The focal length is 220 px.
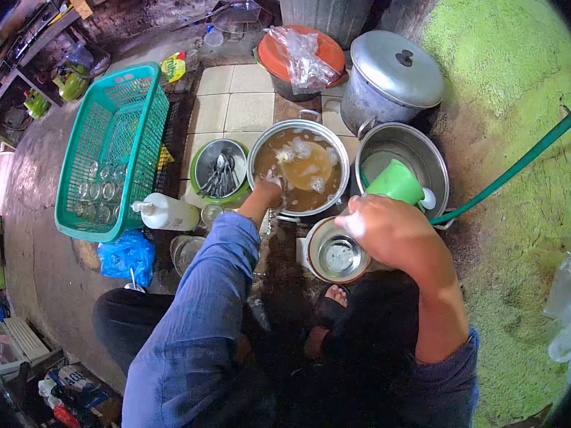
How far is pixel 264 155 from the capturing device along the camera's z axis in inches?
25.72

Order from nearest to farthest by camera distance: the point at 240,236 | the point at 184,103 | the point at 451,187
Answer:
the point at 240,236 < the point at 451,187 < the point at 184,103

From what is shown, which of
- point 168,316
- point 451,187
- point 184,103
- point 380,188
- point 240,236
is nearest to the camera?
point 168,316

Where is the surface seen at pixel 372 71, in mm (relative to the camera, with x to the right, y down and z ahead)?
(241, -389, 473)

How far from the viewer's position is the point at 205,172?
28.49 inches

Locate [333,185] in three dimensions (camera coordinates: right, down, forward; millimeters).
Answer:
(144, -83, 642)

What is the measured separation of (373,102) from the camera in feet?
1.903

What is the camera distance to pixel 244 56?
0.831 m

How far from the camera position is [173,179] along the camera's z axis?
734 millimetres

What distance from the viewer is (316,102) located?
2.750 ft

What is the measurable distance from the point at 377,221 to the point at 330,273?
46.1 centimetres

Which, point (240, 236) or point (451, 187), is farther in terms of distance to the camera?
point (451, 187)

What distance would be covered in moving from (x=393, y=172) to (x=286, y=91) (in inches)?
21.53

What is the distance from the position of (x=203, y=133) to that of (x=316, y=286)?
2.428ft

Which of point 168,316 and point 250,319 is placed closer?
point 168,316

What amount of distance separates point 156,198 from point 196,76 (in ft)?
2.127

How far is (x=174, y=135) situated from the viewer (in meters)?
0.741

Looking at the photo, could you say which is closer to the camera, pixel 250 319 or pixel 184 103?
pixel 250 319

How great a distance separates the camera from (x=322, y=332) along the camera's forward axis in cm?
53.2

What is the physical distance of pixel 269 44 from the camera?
0.588 meters

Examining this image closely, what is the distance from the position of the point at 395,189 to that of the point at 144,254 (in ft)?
2.587

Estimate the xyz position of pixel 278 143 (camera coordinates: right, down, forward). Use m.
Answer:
(-0.021, -0.218, 0.654)

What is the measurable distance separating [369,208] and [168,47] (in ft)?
4.215
